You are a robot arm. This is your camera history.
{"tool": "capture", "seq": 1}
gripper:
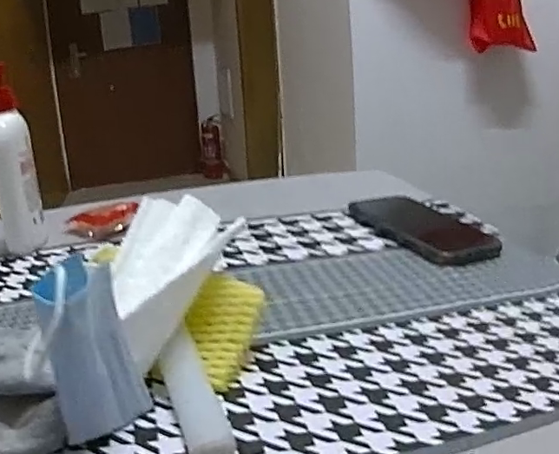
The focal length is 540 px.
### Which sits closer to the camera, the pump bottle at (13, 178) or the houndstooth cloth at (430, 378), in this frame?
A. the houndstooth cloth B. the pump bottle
A

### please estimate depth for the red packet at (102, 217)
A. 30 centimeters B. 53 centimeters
B

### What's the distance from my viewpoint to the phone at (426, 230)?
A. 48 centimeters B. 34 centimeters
A

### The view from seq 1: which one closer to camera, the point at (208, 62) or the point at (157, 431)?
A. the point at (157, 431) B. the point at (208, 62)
A

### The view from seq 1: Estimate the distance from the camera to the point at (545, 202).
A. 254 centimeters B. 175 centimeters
B

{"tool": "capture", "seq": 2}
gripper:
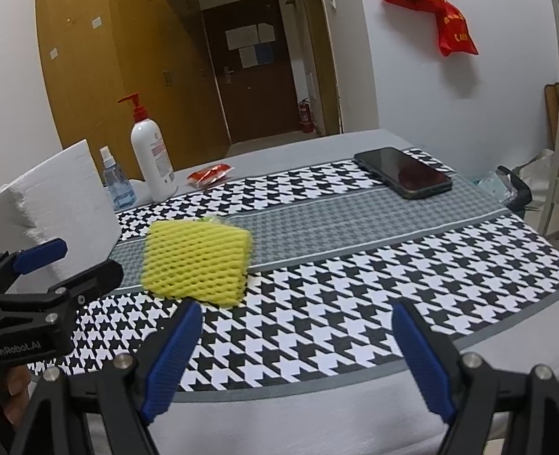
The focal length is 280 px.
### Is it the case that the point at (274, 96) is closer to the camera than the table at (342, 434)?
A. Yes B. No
B

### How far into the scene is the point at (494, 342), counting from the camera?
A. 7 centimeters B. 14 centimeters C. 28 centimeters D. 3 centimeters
B

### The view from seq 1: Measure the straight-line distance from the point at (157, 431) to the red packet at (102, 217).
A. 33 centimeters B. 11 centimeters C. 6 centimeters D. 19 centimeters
A

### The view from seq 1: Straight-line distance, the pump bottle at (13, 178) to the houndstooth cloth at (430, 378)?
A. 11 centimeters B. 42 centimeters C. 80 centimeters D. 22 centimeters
B

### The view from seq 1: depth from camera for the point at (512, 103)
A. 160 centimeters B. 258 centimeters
A

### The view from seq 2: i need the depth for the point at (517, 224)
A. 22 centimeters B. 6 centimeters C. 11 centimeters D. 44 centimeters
A

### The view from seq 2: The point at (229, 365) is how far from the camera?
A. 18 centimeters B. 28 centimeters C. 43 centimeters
A

